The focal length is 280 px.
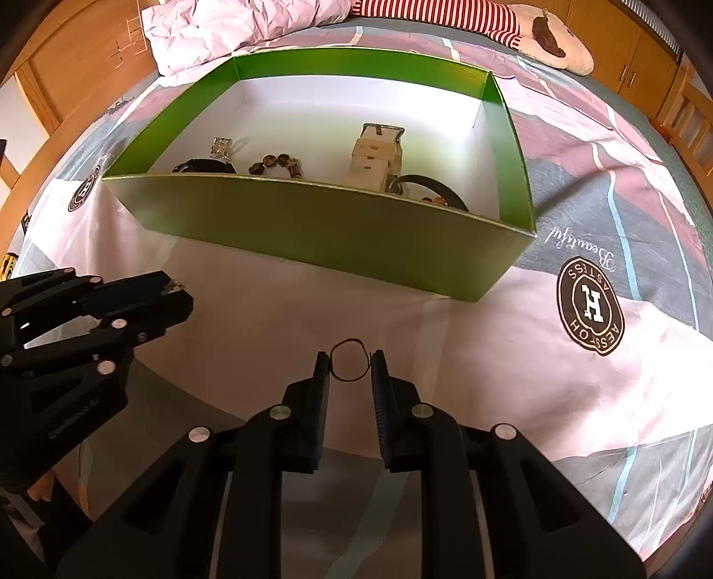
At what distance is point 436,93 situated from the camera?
0.209 m

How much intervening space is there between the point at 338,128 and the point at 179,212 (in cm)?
16.8

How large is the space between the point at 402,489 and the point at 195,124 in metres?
0.342

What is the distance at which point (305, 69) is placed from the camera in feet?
0.705

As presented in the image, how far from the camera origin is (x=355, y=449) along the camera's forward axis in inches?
4.99

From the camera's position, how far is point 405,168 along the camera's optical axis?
206 millimetres

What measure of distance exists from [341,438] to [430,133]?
0.863 feet

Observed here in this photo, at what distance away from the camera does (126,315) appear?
0.092 meters

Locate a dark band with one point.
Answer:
(434,189)

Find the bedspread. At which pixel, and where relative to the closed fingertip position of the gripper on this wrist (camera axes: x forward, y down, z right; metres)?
(512, 383), offset (0.007, 0.019, 0.094)

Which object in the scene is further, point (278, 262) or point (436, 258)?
point (278, 262)

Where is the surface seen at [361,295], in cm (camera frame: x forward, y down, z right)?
(16.1, 0.3, 0.6)

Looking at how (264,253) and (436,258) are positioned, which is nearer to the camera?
(436,258)

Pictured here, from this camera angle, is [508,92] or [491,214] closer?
[491,214]

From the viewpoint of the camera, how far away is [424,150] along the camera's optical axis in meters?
0.216

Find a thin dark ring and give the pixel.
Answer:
(350, 360)

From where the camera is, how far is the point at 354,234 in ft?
0.418

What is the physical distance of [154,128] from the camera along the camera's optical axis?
15.9 cm

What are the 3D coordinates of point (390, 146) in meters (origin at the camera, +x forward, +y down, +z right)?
(0.133, -0.078, 0.021)

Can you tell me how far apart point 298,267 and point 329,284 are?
0.077 ft
